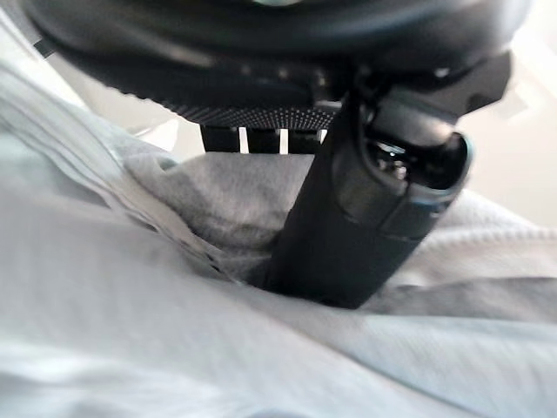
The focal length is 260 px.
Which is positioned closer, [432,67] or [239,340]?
[432,67]

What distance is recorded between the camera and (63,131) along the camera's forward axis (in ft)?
0.349

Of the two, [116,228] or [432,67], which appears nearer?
[432,67]

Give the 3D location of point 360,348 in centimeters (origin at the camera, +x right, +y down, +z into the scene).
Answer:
(2.0, 3.7, 7.5)

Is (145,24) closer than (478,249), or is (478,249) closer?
(145,24)

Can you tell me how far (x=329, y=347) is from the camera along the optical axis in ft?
0.250

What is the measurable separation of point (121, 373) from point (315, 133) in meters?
0.099

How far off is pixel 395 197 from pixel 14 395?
0.115 meters

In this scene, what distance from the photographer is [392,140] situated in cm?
5.6

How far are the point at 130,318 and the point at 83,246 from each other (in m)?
0.032

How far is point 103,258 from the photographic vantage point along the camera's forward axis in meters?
0.085

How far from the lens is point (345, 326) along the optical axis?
0.078 meters

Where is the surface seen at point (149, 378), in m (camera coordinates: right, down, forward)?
(-0.038, 0.043, 0.072)

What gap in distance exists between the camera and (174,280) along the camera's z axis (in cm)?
8.3

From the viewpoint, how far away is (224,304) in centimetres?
7.9

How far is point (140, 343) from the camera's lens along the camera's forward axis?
0.237ft

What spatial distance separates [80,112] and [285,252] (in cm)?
11.0

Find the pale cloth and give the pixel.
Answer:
[131, 306]
